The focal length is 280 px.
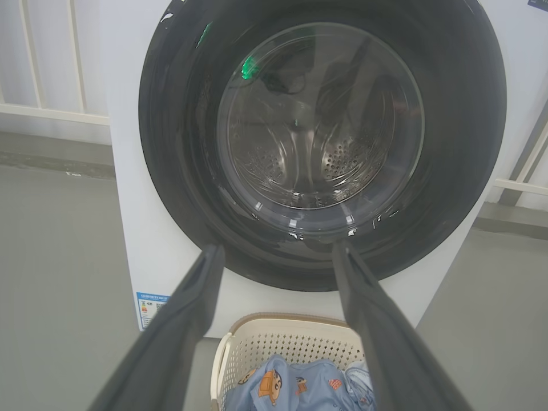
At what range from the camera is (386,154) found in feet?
1.51

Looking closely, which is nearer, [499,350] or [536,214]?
[499,350]

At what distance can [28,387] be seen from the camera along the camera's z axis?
49.4cm

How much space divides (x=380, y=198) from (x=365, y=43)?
0.777ft

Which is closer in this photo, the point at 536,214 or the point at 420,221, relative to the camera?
the point at 420,221

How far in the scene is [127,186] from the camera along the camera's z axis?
458mm

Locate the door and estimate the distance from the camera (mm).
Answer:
(178, 170), 420 mm

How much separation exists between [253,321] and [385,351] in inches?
20.17

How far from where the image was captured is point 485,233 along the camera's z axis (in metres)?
1.35

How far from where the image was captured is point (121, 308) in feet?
2.24

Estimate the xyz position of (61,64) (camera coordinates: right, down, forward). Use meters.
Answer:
(-0.920, -0.612, 1.241)

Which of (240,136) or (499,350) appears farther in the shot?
(499,350)

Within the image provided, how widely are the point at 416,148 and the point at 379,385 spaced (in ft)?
1.38

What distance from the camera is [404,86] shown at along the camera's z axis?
38.4 centimetres

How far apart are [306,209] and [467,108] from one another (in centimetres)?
28.5

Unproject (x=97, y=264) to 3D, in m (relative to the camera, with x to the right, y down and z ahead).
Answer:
(-0.508, 0.171, 0.811)

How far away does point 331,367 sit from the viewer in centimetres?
50.7

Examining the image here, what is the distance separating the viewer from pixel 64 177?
4.205 ft
